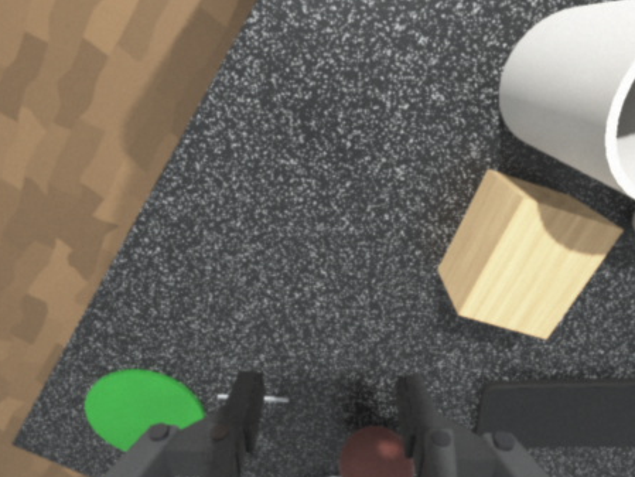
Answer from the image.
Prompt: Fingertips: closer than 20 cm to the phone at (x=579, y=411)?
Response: nope

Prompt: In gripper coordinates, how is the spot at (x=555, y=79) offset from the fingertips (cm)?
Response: 8.8 cm right, 8.0 cm up and 8.8 cm forward, relative to the hand.

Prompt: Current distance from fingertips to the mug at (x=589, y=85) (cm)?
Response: Approximately 13.5 cm.

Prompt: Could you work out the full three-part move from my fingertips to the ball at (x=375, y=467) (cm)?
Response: To get to the ball at (x=375, y=467): 3.3 cm right, 17.4 cm down and 10.0 cm forward.

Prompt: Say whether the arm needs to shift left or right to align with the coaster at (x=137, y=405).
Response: I'd say left.

